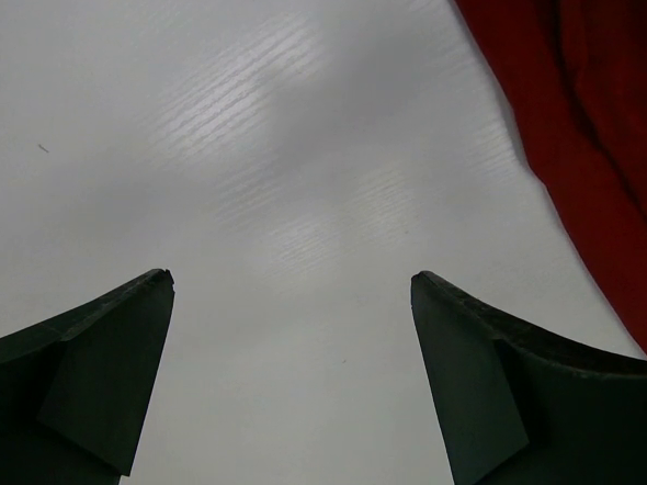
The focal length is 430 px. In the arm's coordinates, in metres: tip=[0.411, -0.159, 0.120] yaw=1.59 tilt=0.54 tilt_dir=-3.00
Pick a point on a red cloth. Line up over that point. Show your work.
Red cloth: pixel (563, 29)
Going straight down, the gripper lands at: (312, 193)
Offset right in the picture ≈ 0.119 m
Offset up in the picture ≈ 0.084 m
Picture right, in the arm's axes = (cos(yaw), sin(yaw)) = (cos(1.59), sin(1.59)) = (-0.019, 1.000)
Picture up, in the arm's axes = (-sin(yaw), cos(yaw)) = (-1.000, -0.019)
Move = offset right * picture right + offset up * picture up = 0.119 * (-0.019, 1.000) + 0.084 * (-1.000, -0.019) = (-0.086, 0.117) m
Goal = tip + move = (0.411, -0.159) + (-0.086, 0.117) = (0.325, -0.042) m
Distance to move = sqrt((-0.086)^2 + 0.117^2) = 0.145 m
Lined up before the move (within 0.02 m)? 0.145 >= 0.02, so no
